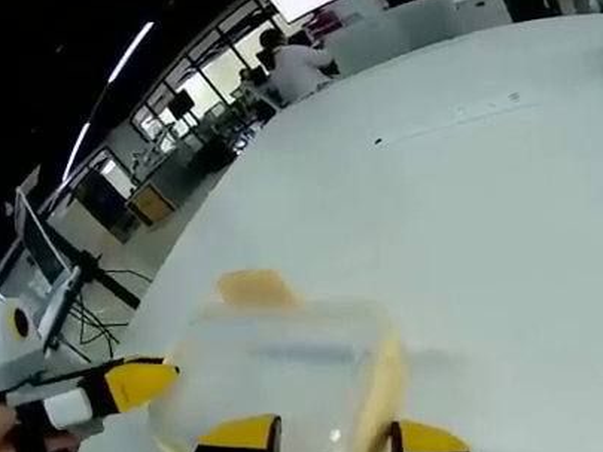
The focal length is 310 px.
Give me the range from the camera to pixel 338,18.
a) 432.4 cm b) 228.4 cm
b
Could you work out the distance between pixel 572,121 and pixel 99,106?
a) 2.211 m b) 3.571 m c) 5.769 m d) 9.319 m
c
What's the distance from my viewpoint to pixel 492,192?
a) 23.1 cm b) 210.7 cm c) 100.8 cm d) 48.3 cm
a
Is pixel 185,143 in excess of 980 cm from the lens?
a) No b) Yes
a
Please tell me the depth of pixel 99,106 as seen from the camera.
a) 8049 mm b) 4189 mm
b
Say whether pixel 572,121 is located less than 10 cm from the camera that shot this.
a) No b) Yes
a
